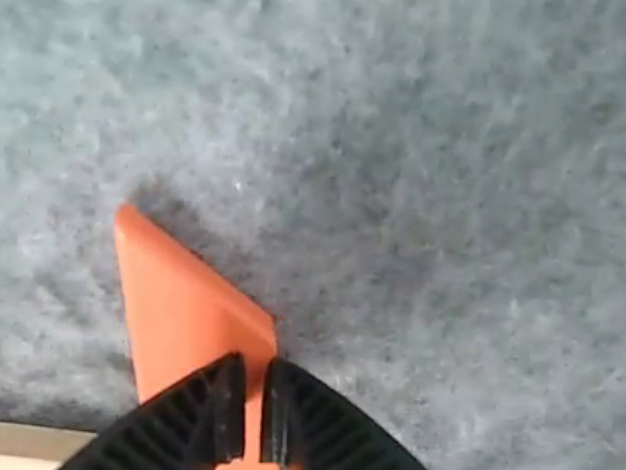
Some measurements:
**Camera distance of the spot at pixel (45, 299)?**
4.5 in

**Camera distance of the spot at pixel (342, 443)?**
3.9 in

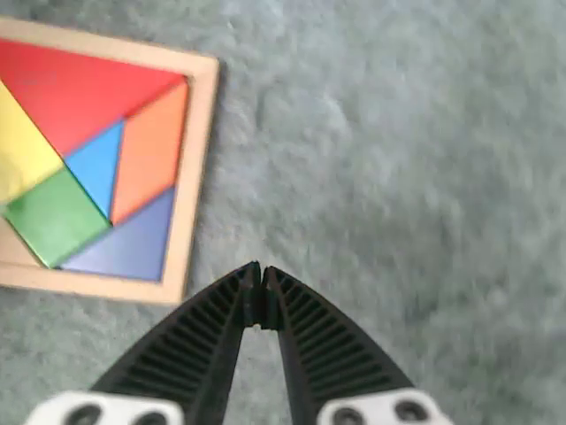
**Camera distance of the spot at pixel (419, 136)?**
8.2 in

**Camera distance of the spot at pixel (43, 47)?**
7.3 in

